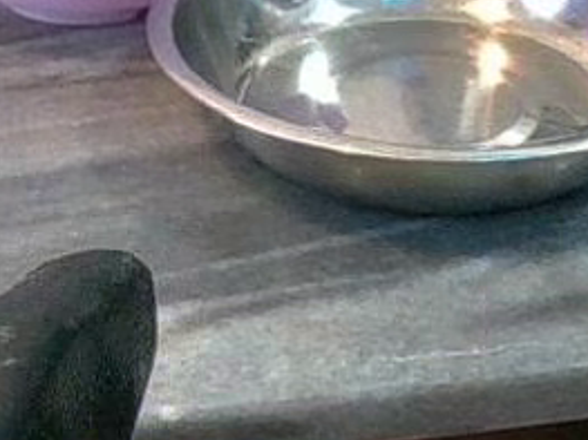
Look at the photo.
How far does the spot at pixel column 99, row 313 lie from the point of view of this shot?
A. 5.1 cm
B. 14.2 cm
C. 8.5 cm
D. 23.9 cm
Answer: C.
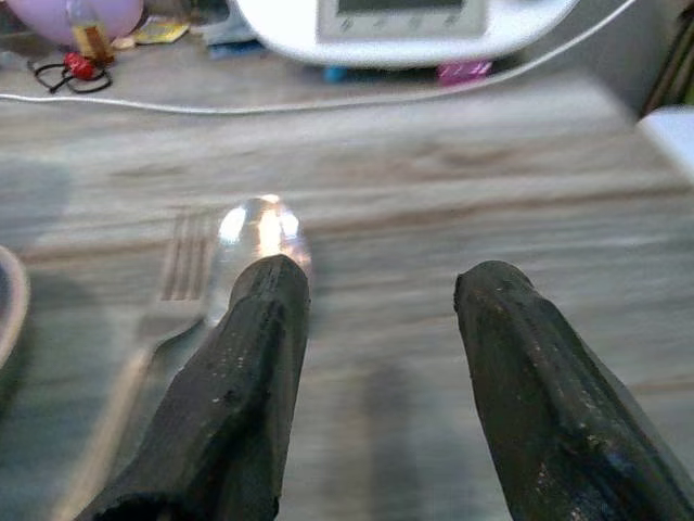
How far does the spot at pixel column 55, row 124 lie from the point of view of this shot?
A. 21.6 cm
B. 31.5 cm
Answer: B.
